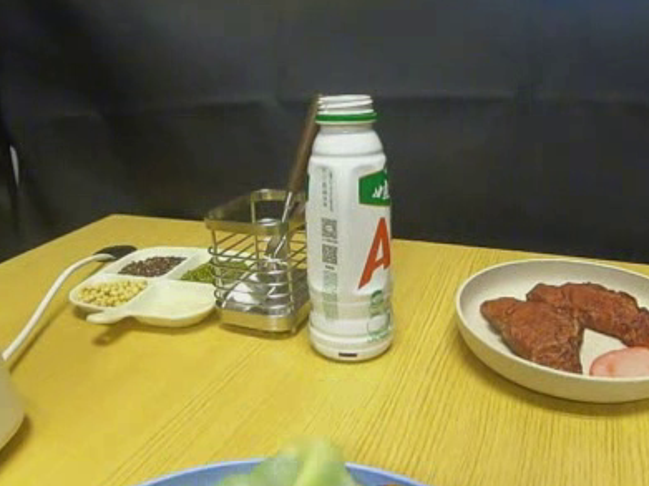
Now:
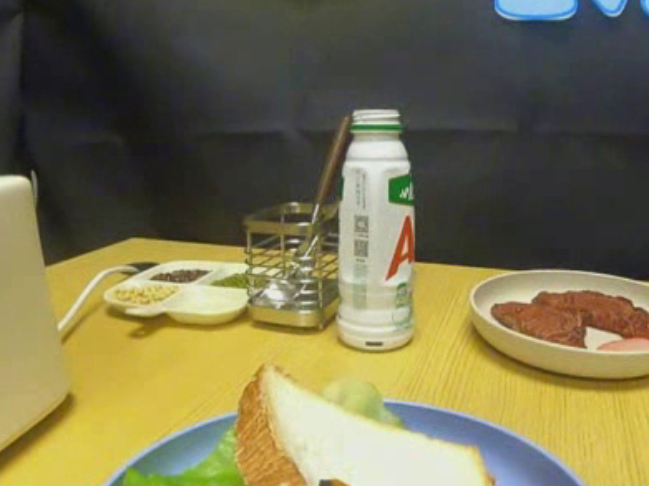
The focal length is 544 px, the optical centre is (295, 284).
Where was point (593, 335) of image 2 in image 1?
[591, 343]
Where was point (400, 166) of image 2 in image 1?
[373, 162]
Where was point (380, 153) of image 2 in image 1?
[349, 148]
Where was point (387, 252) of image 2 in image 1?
[359, 259]
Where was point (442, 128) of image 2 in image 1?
[432, 95]
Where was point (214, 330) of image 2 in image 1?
[182, 334]
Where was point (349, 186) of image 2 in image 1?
[315, 186]
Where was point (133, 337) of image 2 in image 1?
[97, 344]
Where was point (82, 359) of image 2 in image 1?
[39, 376]
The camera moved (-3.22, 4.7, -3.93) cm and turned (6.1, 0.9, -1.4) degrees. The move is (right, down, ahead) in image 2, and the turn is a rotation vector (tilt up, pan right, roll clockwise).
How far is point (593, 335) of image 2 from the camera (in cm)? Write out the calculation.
Match in image 1: (591, 343)
Lens distortion: too large to triangulate
Depth by eye: about 42.1 cm
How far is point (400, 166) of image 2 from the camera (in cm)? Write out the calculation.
Match in image 1: (373, 162)
Lens distortion: too large to triangulate
Depth by eye: about 39.7 cm
